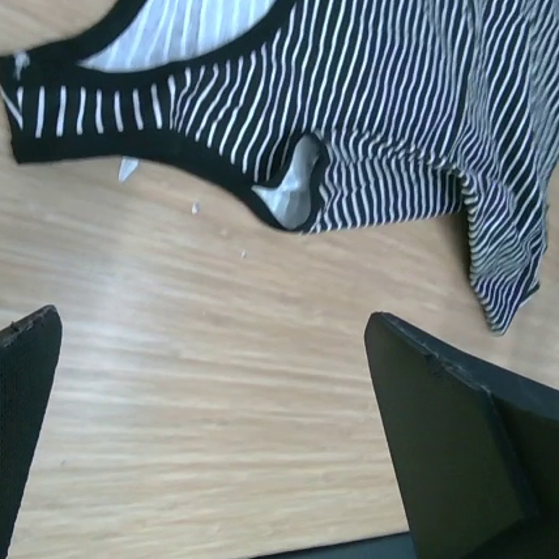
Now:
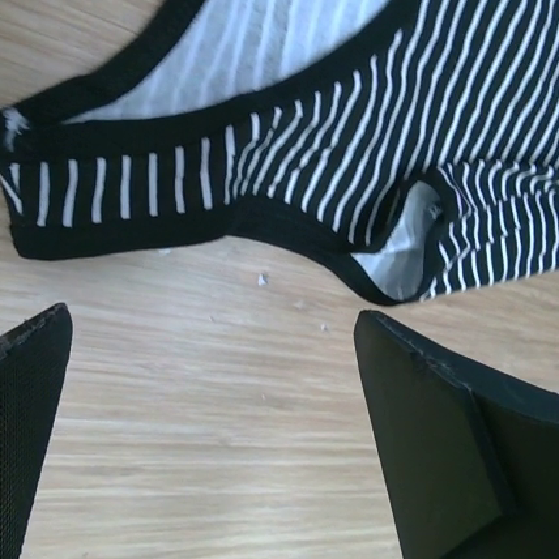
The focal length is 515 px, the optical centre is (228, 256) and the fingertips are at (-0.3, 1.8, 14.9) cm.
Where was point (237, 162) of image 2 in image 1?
[176, 101]
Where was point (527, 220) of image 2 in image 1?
[377, 177]
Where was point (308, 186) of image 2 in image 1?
[224, 135]
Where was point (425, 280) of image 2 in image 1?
[311, 216]
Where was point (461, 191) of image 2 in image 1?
[330, 147]
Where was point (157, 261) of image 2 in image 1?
[116, 184]
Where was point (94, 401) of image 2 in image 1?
[68, 303]
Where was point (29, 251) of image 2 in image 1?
[26, 157]
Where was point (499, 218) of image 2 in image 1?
[358, 173]
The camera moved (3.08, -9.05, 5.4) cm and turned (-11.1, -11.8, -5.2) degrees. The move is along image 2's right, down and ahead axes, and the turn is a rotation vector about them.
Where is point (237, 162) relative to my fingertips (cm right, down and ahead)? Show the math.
In image 1: (176, 101)
Lens distortion: small
Corrected for the turn = (176, 101) rotated by (11.1, 11.8, 5.2) degrees = (303, -17)
Parallax in y = -17 - 162 = -179 px
Pixels from centre = -17 - 256 = -273 px
Depth = (focal length × move down - pixels from centre × move ahead) / parallax = (515 × (-9.05) - (-273) × 5.4) / (-179) = (-4660.75 - (-1474.2)) / (-179) = -3186.55 / (-179) = 17.8 cm
Right of the camera = (x - centre x) × depth / focal length = (237 - 228) × 17.8 / 515 = 0.3 cm
Down from the camera = (y - centre y) × depth / focal length = (162 - 256) × 17.8 / 515 = -3.2 cm
Offset = (right, down, depth) - fingertips = (0.3, -3.2, 17.8) - (-0.3, 1.8, 14.9) = (0.6, -5.0, 2.9) cm
Is that point where the fingertips would close? no
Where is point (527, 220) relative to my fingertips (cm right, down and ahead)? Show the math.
In image 1: (377, 177)
Lens distortion: small
Corrected for the turn = (377, 177) rotated by (11.1, 11.8, 5.2) degrees = (525, 79)
Parallax in y = 79 - 220 = -141 px
Pixels from centre = 79 - 256 = -177 px
Depth = (focal length × move down - pixels from centre × move ahead) / parallax = (515 × (-9.05) - (-177) × 5.4) / (-141) = (-4660.75 - (-955.8)) / (-141) = -3704.95 / (-141) = 26.3 cm
Right of the camera ≈ 15.5 cm
Down from the camera ≈ -1.9 cm
Offset = (right, down, depth) - fingertips = (15.5, -1.9, 26.3) - (-0.3, 1.8, 14.9) = (15.8, -3.7, 11.4) cm
Is that point where the fingertips would close? no
